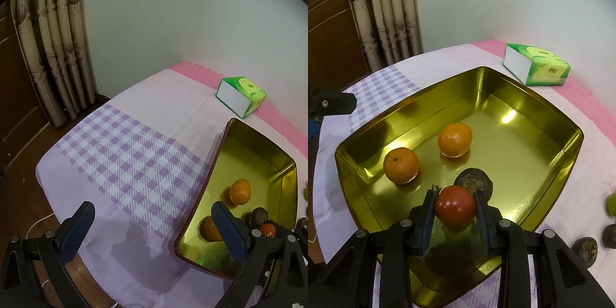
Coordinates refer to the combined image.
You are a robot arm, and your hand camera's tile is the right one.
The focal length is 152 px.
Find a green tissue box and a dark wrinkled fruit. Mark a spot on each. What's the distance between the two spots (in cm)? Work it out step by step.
Green tissue box: at (537, 64), depth: about 20.9 cm
Dark wrinkled fruit: at (473, 181), depth: about 13.2 cm
Gap across the image: about 23.2 cm
Depth gap = 20.9 - 13.2 = 7.7 cm
Distance = sqrt(gap across the image^2 + depth gap^2) = sqrt(23.2^2 + 7.7^2) = 24.4 cm
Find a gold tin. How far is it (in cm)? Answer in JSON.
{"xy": [539, 160], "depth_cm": 16.6}
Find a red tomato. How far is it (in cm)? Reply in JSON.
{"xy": [454, 206], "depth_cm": 9.7}
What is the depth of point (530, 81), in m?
0.24
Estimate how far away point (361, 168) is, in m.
0.17
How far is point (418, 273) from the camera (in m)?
0.11
